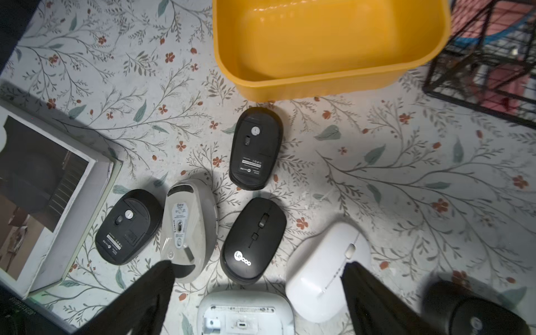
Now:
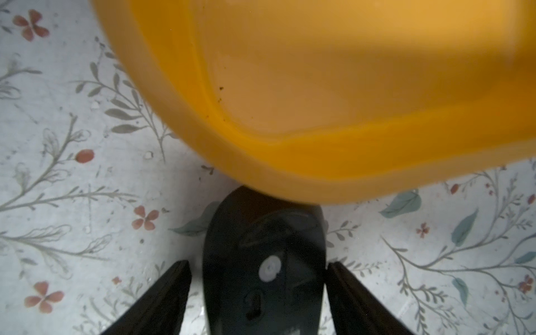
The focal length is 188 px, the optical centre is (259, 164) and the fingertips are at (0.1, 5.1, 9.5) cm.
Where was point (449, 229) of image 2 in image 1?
[362, 153]
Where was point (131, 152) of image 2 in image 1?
[213, 103]
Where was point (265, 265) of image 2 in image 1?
[254, 128]
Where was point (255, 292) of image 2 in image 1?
[249, 137]
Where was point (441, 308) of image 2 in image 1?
[358, 200]
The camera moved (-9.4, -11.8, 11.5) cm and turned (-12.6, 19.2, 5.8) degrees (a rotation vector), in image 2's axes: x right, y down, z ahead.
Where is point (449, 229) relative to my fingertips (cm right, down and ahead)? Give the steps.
Match in image 1: (362, 153)
Lens distortion: small
Corrected for the turn = (362, 153) rotated by (12.6, -19.2, -5.8) degrees = (289, 107)
Shift in x = 289 − 449 = -160 px
Pixels from centre = 289 − 259 = 30 px
Depth = (focal length × move right − pixels from centre × move ahead) / shift = (188 × (-9.4) − 30 × 11.5) / (-160) = (-1767.2 − 345) / (-160) = -2112.2 / (-160) = 13.2 cm
Right of the camera ≈ 13.4 cm
Down from the camera ≈ 4.3 cm
Offset = (right, down, depth) − fingertips = (13.4, 4.3, 13.2) − (0.1, 5.1, 9.5) = (13.3, -0.8, 3.7) cm
Would closing now pinch that exact spot? no
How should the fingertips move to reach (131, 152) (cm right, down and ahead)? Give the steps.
Match in image 1: (213, 103)
Lens distortion: small, but non-square pixels can throw off triangulation
Estimated depth ≈ 9.2 cm
Right of the camera = (x − centre x) × depth / focal length = (131 − 259) × 9.2 / 188 = -6.3 cm
Down from the camera = (y − centre y) × depth / focal length = (152 − 164) × 9.2 / 188 = -0.6 cm
Offset = (right, down, depth) − fingertips = (-6.3, -0.6, 9.2) − (0.1, 5.1, 9.5) = (-6.4, -5.7, -0.3) cm
Would closing now pinch that exact spot? no
